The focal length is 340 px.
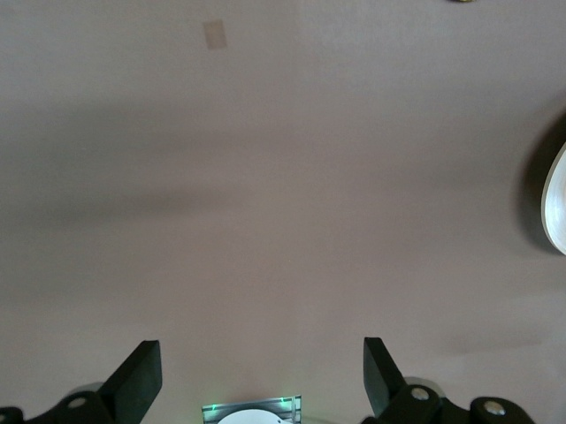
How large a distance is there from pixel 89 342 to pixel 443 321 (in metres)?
0.63

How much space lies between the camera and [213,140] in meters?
0.45

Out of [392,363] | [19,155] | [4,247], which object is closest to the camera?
[392,363]

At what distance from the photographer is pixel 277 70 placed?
42.8cm

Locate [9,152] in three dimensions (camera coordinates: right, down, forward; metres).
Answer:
(-0.352, -0.081, 0.432)

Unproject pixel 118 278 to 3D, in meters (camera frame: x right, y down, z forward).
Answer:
(-0.256, 0.097, 0.524)

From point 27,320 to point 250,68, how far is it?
515 mm

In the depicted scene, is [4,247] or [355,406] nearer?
[4,247]

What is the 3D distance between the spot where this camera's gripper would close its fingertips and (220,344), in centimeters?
47.7

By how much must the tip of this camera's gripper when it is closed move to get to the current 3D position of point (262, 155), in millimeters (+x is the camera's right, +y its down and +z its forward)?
(-22, -146, 305)

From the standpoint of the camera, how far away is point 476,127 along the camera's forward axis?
0.49 m

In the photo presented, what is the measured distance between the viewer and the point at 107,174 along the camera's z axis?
1.501 feet

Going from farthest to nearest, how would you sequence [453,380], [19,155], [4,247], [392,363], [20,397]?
[453,380] > [20,397] > [4,247] > [19,155] > [392,363]

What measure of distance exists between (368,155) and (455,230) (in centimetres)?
20.6

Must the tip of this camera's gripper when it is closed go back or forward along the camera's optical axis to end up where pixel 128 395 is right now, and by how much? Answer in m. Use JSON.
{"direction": "back", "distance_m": 0.045}

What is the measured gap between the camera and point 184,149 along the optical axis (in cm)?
45.5

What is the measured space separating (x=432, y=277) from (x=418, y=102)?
0.30 metres

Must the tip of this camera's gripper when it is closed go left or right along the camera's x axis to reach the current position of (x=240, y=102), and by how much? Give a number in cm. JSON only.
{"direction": "left", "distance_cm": 4.8}

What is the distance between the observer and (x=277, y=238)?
52.6cm

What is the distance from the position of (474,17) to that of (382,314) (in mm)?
470

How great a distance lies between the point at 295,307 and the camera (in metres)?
0.58

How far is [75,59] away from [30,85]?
6.4cm

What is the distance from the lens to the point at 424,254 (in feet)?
1.87

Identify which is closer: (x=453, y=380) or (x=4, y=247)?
(x=4, y=247)

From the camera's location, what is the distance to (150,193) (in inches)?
18.67

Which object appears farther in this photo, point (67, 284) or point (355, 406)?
point (355, 406)

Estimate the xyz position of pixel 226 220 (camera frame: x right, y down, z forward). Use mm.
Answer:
(-86, 7, 504)
